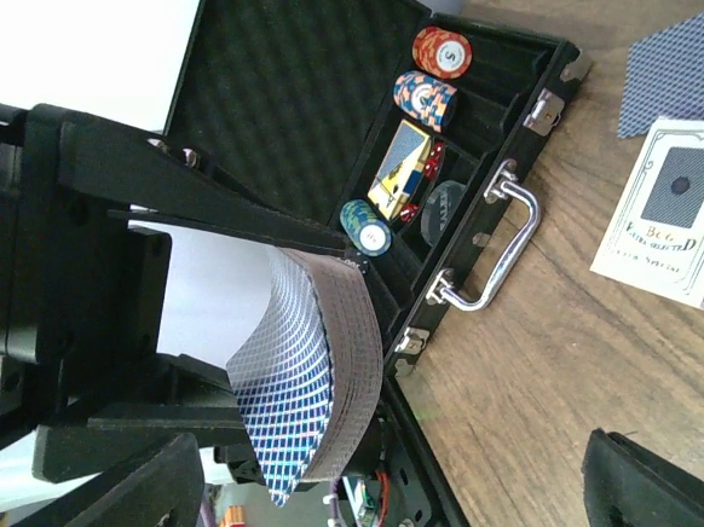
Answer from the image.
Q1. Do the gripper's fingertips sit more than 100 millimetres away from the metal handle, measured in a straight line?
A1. Yep

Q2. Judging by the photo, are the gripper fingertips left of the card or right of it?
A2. left

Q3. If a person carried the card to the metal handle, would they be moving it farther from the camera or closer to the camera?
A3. farther

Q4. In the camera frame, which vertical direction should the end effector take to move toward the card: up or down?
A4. up

